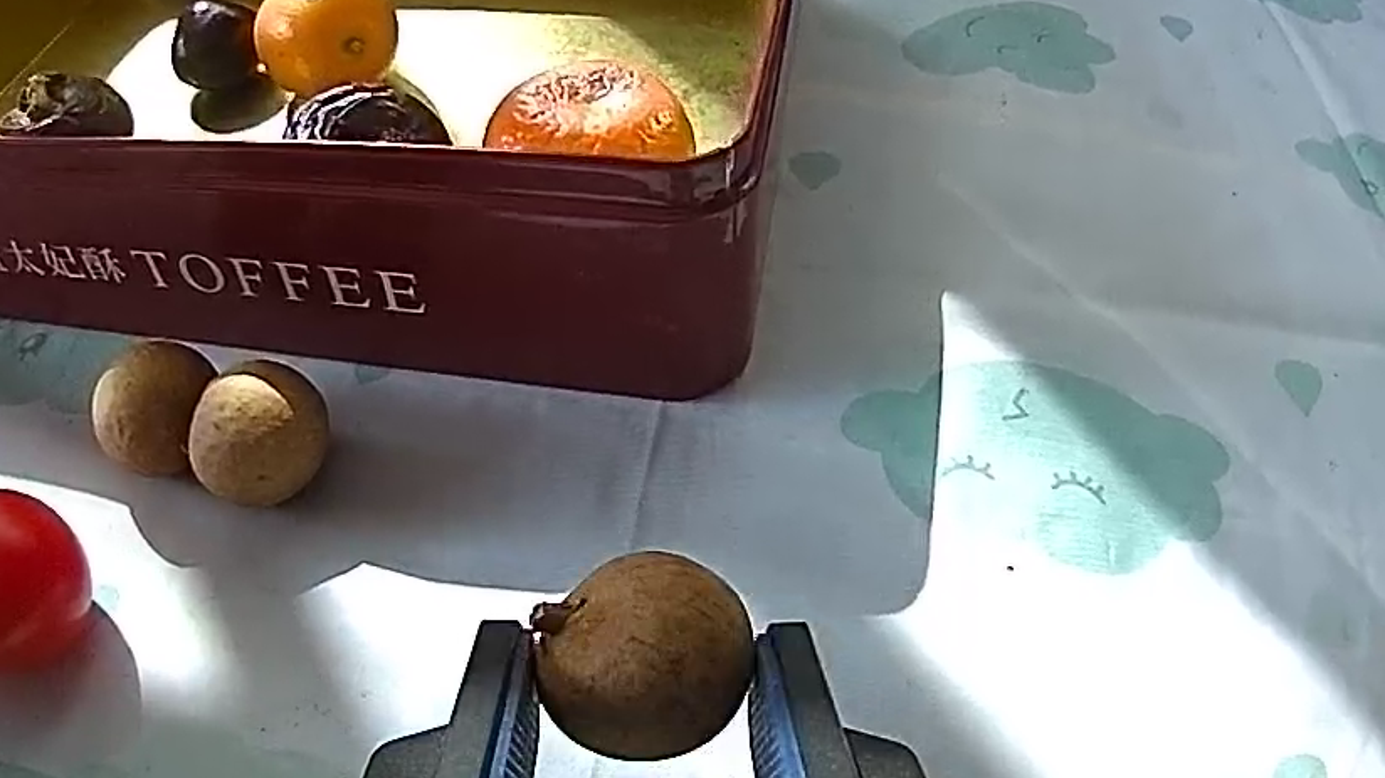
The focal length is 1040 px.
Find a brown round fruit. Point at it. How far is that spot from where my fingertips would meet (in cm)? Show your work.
Where the fingertips would meet: pixel (649, 673), depth ≈ 12.9 cm
Brown round fruit: pixel (258, 436), depth ≈ 15.9 cm
Ahead = object depth − fingertip depth = 15.9 − 12.9 = 3.0 cm
Right of the fingertips ≈ -6.3 cm
Down from the fingertips ≈ -2.9 cm
Total distance = √(ahead² + right² + down²) = √(3.0² + (-6.3)² + (-2.9)²) = 7.6 cm
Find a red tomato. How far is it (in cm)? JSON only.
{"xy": [5, 587], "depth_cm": 13.7}
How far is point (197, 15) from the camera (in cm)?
24.8
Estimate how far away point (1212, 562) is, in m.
0.158
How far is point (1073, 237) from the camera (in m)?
0.212
